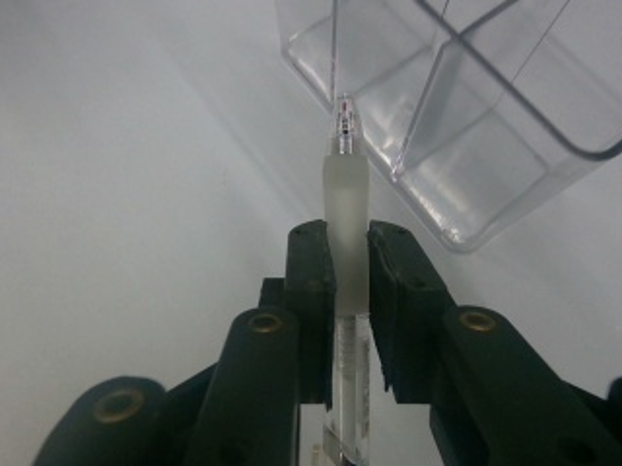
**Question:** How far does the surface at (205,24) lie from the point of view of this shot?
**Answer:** approximately 200 mm

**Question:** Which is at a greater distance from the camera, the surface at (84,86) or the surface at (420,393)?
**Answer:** the surface at (84,86)

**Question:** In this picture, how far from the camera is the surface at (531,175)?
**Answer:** approximately 97 mm

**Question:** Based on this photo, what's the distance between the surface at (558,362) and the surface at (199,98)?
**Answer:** approximately 181 mm

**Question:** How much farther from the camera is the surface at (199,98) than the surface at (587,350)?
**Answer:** approximately 35 mm

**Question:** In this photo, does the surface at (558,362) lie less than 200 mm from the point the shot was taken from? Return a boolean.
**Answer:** true

